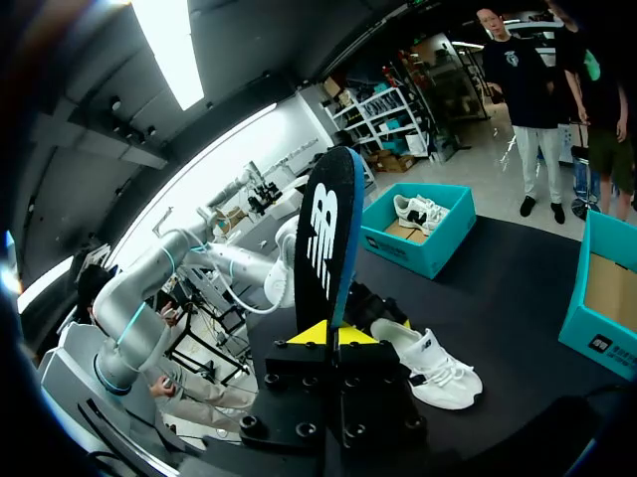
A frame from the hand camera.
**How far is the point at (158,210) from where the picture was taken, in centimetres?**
332.3 cm

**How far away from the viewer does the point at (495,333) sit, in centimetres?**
33.6 cm

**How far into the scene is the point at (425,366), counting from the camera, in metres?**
0.314 m

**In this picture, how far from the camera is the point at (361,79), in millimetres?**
2589 mm

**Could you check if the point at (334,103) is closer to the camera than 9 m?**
yes

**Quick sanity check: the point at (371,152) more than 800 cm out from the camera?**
no

